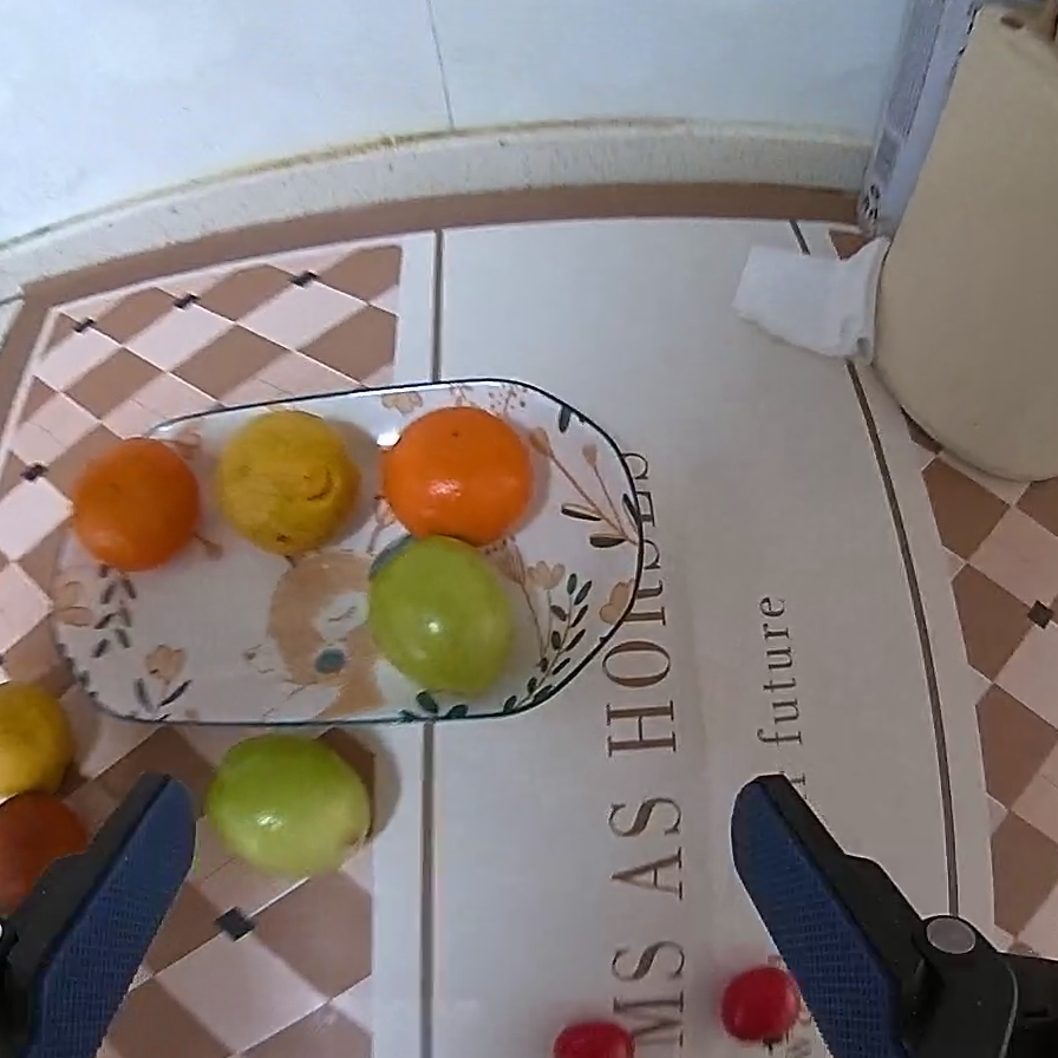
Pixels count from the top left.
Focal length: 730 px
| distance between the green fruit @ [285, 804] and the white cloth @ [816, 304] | 366 millimetres. |
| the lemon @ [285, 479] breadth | 58 millimetres. |
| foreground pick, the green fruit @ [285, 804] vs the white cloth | The green fruit. |
